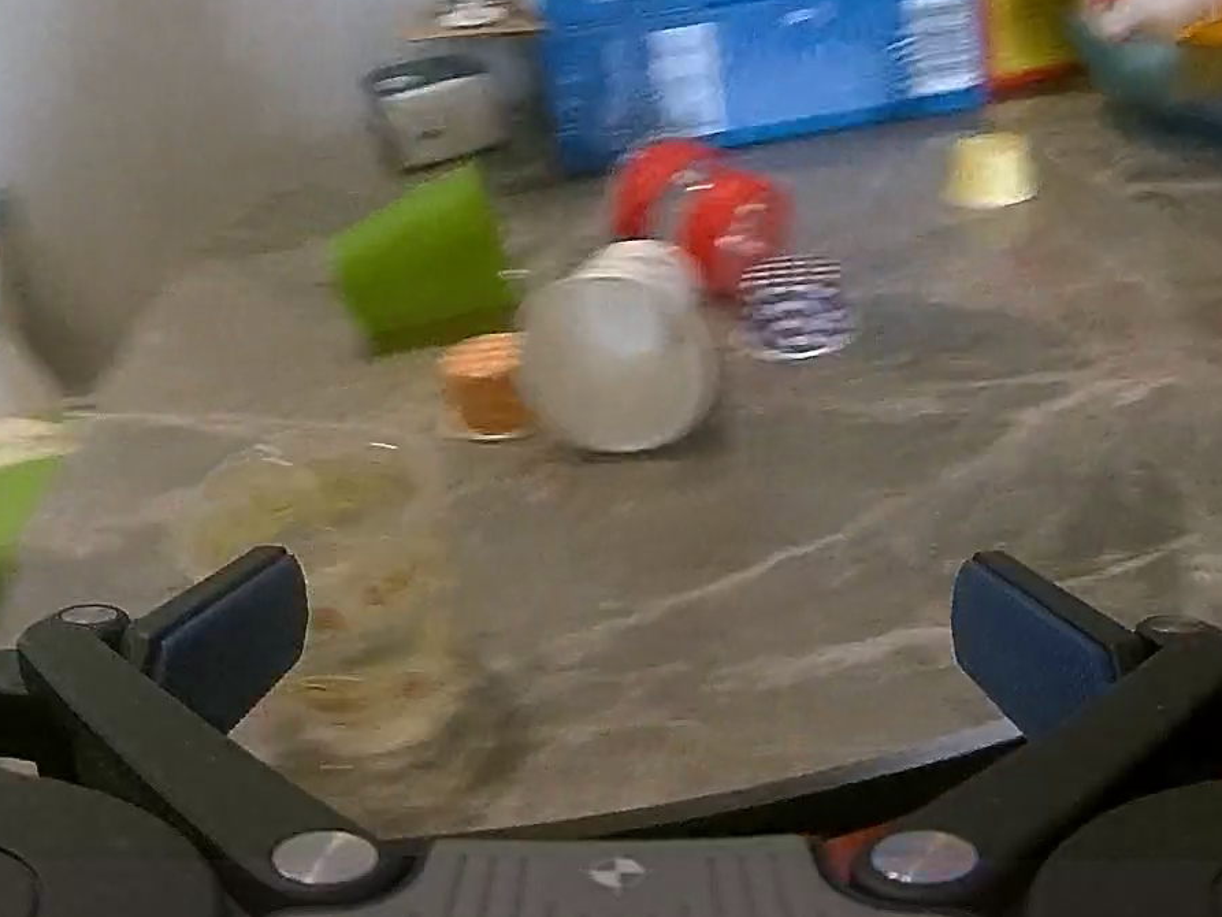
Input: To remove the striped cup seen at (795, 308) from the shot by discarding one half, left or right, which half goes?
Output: Right.
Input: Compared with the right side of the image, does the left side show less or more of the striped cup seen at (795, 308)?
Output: Less.
